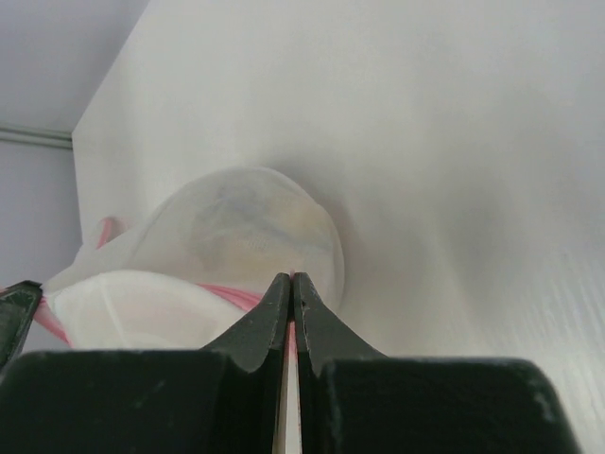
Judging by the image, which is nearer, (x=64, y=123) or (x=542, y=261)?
(x=542, y=261)

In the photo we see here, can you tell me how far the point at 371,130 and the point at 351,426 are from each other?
24.2 cm

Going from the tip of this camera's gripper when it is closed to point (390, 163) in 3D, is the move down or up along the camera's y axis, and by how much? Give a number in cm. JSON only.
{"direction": "up", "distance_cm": 6.4}

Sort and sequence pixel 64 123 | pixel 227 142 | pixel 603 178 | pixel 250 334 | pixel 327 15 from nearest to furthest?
1. pixel 250 334
2. pixel 603 178
3. pixel 327 15
4. pixel 227 142
5. pixel 64 123

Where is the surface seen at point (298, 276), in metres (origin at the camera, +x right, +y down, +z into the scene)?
(-0.002, 0.018, 0.141)

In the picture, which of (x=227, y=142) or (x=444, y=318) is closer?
(x=444, y=318)

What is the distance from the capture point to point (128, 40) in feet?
1.84

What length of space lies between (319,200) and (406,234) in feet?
0.25

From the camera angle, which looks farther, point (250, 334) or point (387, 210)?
point (387, 210)

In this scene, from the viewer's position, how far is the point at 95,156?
2.158ft

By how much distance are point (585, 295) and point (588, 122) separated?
0.08 metres

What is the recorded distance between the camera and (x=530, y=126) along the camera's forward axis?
0.608 feet

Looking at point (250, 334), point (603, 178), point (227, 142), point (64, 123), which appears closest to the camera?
point (250, 334)

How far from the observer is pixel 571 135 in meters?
0.17

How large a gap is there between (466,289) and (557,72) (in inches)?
4.66

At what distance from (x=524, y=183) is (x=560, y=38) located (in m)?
0.07

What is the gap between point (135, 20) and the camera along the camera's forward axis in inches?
21.51

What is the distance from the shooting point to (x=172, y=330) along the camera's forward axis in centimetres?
17.7

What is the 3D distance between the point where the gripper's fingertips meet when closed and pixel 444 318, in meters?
0.12

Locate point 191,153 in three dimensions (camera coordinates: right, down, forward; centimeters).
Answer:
(-12.6, -8.7, 42.0)

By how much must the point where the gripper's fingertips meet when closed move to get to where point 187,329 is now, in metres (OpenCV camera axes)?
(-0.050, 0.027, 0.025)

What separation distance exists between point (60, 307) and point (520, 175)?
9.90 inches

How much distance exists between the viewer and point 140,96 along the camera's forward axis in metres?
0.52

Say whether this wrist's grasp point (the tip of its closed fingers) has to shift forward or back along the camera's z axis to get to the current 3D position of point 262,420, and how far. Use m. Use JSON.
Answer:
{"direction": "back", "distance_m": 0.094}

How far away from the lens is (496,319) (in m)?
0.20

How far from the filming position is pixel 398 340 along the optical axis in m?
0.24

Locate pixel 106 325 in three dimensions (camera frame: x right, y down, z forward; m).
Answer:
(-0.099, 0.049, 0.186)
